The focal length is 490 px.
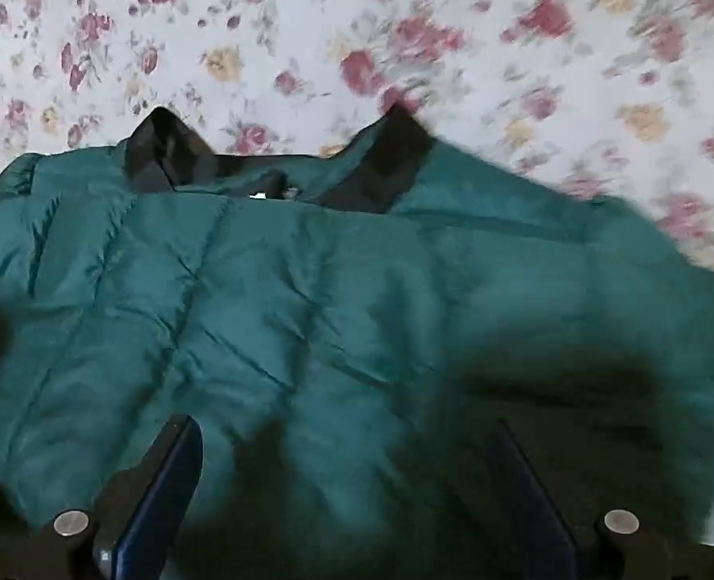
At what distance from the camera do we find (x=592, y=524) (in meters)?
0.07

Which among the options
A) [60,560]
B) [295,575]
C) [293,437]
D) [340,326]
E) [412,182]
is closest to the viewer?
[60,560]

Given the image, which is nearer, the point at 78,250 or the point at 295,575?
the point at 295,575

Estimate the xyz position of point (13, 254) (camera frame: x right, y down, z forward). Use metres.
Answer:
(-0.168, -0.018, 0.198)

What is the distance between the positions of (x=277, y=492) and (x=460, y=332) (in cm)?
8.1

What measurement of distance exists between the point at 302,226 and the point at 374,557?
121mm

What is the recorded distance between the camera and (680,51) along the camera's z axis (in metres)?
0.22

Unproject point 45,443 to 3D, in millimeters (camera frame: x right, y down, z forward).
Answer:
(-110, 54, 142)

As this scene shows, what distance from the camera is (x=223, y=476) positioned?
0.14 metres

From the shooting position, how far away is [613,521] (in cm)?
7.0

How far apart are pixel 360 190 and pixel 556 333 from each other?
0.11m

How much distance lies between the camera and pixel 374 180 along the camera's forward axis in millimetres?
227

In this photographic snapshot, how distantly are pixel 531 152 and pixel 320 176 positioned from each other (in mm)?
116

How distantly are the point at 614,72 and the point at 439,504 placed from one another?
246mm

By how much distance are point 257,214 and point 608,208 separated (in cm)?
15.8

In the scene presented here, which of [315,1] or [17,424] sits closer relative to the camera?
[17,424]

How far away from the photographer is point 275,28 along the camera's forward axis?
27.2cm

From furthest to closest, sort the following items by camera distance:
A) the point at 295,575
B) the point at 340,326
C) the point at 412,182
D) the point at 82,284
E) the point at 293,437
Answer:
the point at 412,182 → the point at 82,284 → the point at 340,326 → the point at 293,437 → the point at 295,575

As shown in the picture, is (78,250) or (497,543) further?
(78,250)

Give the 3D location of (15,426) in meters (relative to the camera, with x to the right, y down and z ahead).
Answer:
(-0.131, 0.052, 0.149)

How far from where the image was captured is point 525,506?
0.287 feet

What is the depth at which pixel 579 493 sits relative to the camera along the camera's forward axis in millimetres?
80

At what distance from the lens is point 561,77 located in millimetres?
241
